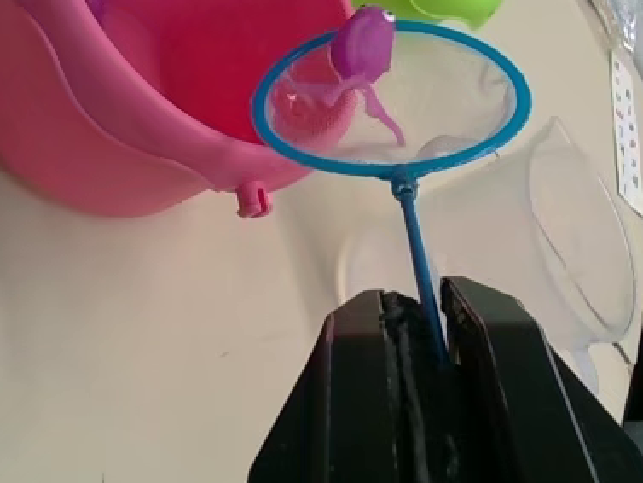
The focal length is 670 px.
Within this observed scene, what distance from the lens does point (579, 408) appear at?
6.5 cm

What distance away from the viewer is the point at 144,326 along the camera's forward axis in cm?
26.2

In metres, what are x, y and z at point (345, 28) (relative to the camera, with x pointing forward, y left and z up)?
(0.190, -0.007, 0.060)

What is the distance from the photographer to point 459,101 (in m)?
0.19

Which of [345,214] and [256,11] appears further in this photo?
[345,214]

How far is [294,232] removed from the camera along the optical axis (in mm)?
322

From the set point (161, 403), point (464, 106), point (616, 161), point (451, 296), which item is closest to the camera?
point (451, 296)

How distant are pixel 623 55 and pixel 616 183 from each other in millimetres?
180

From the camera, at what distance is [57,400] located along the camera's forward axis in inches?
9.27

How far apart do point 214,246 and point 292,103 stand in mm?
119

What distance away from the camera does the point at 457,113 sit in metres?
0.18

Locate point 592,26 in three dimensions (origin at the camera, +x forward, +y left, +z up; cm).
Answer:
(66.6, -27.8, 22.0)

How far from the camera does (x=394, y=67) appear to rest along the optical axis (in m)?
0.19

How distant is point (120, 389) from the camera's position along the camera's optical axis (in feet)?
0.82

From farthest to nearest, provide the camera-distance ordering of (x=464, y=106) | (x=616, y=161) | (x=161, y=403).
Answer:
(x=616, y=161), (x=161, y=403), (x=464, y=106)

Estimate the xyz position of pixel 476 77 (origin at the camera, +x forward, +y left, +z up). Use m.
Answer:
(0.192, -0.045, 0.048)

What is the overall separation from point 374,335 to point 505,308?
0.68 inches

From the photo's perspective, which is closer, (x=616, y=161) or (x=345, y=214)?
(x=345, y=214)

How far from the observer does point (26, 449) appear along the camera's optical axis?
22.5 centimetres

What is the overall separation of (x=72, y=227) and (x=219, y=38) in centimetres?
9.0

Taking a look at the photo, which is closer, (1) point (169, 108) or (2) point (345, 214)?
(1) point (169, 108)

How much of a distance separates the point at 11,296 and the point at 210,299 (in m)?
0.07
